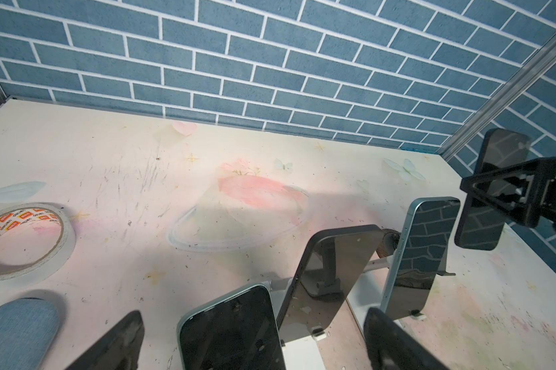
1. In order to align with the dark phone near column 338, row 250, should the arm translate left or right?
right
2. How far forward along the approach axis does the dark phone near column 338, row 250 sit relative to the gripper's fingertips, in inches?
3.0
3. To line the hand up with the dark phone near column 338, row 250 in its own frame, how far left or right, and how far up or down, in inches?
right 2.8; down 1.3
